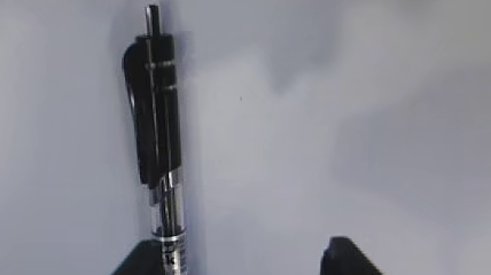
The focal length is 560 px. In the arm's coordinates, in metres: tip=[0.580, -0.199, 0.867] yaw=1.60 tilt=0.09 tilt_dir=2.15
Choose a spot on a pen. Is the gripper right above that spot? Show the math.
Pen: at (164, 160)
Going straight down, the gripper lands at: (219, 134)
Gap right in the image ≈ -0.018 m
Gap up in the image ≈ -0.004 m
Image right, in the arm's axes = (cos(yaw), sin(yaw)) = (cos(1.60), sin(1.60)) = (-0.029, 1.000)
Image up, in the arm's axes = (-sin(yaw), cos(yaw)) = (-1.000, -0.029)
Move = gap right × image right + gap up × image up = -0.018 × (-0.029, 1.000) + (-0.004) × (-1.000, -0.029) = (0.005, -0.018) m
New position = tip + move = (0.580, -0.199) + (0.005, -0.018) = (0.585, -0.217) m
Length of the move = √(0.005² + (-0.018)²) = 0.019 m
Lined up (within 0.02 m)? 0.019 < 0.02, so yes
